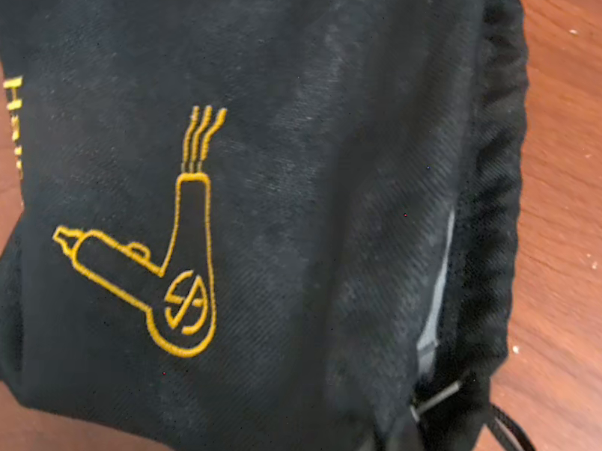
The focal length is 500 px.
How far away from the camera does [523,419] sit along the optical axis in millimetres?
193

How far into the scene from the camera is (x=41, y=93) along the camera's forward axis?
0.219 metres

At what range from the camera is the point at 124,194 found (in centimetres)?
20.4

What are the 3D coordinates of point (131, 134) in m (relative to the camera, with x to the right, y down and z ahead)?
(-0.064, -0.034, 0.207)

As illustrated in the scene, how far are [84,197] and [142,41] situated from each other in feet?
0.200

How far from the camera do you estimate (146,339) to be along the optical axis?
185 millimetres

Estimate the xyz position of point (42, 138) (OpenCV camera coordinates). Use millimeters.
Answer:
(-100, -34, 218)

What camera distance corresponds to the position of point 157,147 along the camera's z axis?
0.201 metres

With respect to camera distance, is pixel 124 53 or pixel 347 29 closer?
pixel 347 29

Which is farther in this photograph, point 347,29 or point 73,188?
point 73,188

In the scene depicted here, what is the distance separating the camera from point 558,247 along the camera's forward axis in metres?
0.200

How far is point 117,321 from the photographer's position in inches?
7.61

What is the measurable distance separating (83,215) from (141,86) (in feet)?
0.165

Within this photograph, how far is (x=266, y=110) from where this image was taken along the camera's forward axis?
18.0cm

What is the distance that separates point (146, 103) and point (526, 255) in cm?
16.4

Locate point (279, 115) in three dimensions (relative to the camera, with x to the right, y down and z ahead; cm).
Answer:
(-0.7, -3.6, 17.7)

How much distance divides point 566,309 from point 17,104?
23.4cm

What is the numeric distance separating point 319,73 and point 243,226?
55 mm

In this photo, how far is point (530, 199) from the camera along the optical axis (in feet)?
0.680

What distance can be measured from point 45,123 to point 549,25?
0.226m
